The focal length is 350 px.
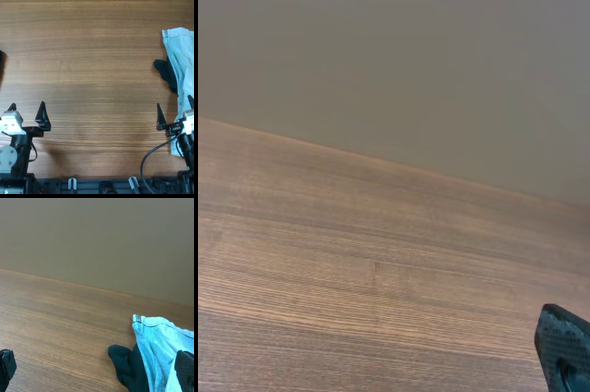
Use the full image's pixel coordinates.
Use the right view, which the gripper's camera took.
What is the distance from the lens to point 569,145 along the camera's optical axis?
0.66 m

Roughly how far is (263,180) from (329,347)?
257mm

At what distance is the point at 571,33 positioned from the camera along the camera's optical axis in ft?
1.81

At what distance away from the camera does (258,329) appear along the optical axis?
0.27 meters

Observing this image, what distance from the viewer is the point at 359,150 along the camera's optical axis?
62.2 centimetres

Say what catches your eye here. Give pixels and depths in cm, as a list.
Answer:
- plain wall [455,76]: 56.9 cm

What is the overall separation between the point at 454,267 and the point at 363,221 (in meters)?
0.12

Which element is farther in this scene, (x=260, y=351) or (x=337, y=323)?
(x=337, y=323)

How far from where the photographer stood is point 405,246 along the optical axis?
430 millimetres

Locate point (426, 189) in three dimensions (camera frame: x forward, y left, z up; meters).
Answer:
(0.586, -0.053, 0.011)

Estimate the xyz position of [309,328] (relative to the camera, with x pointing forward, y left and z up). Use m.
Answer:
(0.289, 0.071, -0.110)

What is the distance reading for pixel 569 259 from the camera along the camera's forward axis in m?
0.53

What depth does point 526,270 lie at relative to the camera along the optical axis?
18.53 inches

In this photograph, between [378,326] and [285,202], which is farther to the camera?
[285,202]

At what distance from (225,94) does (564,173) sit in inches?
24.38

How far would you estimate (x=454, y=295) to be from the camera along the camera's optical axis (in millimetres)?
383

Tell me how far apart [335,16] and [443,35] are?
0.16 m

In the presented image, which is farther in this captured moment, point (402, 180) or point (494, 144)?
point (494, 144)
